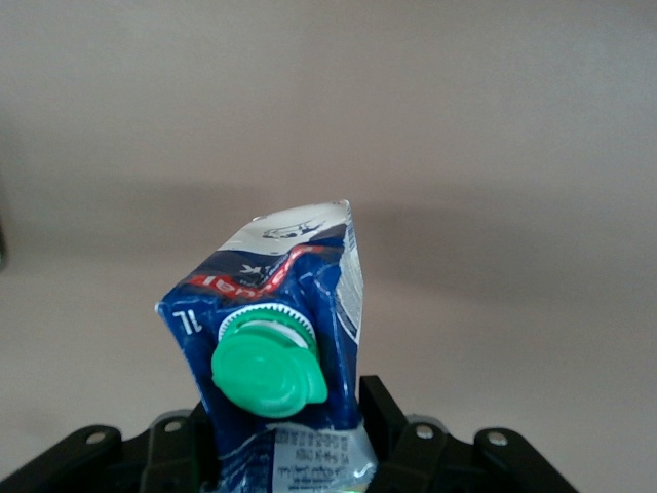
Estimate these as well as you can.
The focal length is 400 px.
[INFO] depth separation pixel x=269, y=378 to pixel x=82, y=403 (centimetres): 46.6
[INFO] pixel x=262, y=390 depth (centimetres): 11.0
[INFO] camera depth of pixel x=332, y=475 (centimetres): 12.1
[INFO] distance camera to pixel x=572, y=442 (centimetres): 59.8
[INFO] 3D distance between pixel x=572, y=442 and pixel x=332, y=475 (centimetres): 64.3
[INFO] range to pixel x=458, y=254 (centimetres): 48.5
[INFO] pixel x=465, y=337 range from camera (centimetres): 52.9
